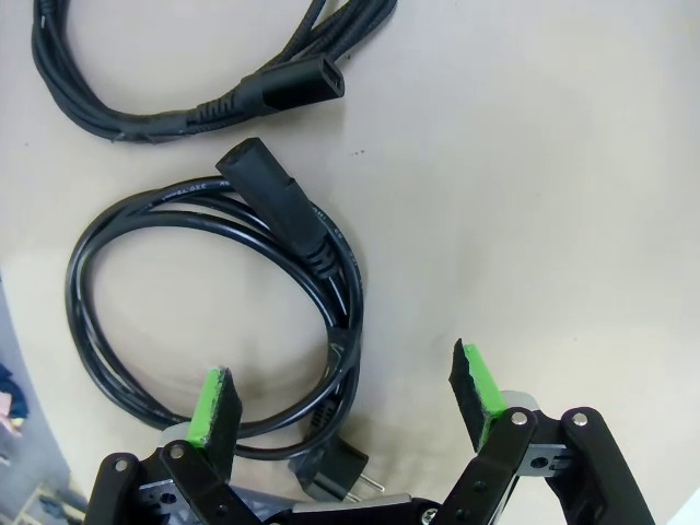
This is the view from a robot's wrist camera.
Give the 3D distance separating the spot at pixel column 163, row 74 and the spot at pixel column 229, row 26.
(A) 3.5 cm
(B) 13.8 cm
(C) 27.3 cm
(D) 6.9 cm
A

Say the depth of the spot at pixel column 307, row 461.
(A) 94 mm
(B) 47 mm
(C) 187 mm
C

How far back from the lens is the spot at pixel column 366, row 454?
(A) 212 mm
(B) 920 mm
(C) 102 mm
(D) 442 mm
A

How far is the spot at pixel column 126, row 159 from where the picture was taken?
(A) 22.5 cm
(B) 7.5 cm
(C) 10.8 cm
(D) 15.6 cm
D

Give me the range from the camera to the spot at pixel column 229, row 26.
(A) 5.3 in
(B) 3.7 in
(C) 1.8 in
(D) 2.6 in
A

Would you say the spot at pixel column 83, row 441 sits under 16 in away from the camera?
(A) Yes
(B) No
A

